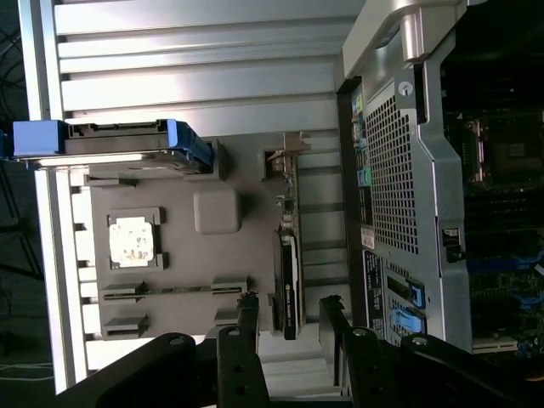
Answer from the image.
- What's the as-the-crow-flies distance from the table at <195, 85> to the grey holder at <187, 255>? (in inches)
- Around 7.1 inches.
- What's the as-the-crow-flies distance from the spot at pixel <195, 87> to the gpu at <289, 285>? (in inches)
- Around 9.0 inches.
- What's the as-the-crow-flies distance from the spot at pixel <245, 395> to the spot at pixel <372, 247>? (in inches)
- Around 10.1 inches.
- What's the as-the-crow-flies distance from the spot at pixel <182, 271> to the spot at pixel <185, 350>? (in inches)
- Around 10.5 inches.
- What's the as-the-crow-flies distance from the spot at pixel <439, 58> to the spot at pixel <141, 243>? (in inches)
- Around 11.6 inches.
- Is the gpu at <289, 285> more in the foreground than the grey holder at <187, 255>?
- Yes.
